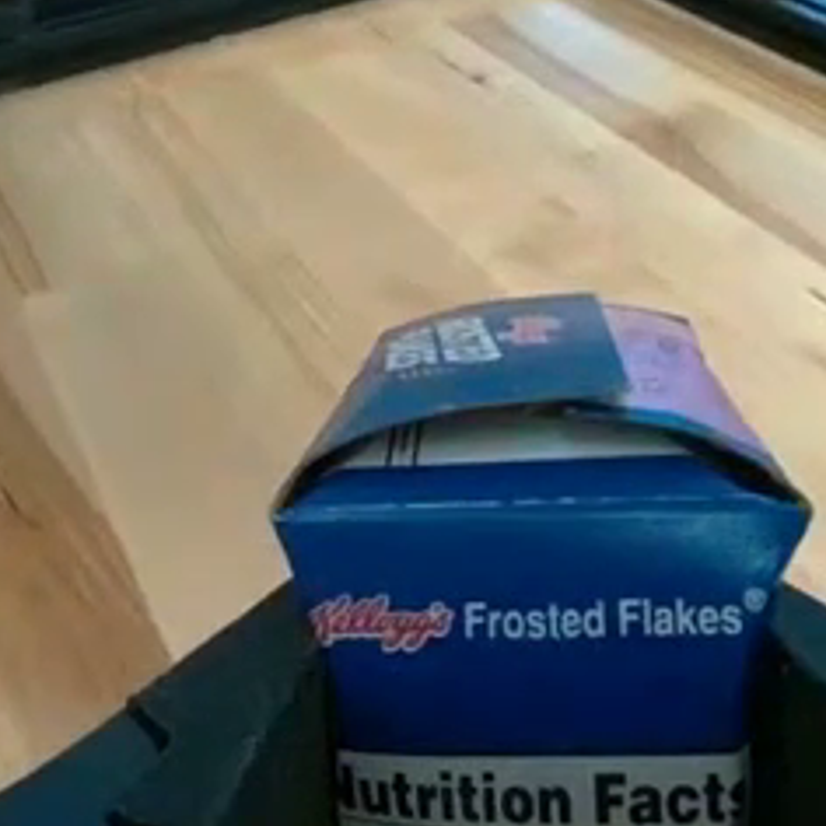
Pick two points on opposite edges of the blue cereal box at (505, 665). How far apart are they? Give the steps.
Actual size ≈ 3.2 cm
Endpoints: (332, 668), (752, 663)
Size in pixels = √((752 − 332)² + (668 − 663)²) = 420 px
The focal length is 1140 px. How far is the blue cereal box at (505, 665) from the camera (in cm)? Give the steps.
Depth = focal length × actual size / size in pixels = 1140 × 3.2 / 420 = 8.7 cm
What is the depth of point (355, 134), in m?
0.442
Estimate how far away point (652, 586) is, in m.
0.084
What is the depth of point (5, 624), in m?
0.265
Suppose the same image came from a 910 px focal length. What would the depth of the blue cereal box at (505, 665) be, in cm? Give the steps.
Depth = focal length × actual size / size in pixels = 910 × 3.2 / 420 = 6.9 cm
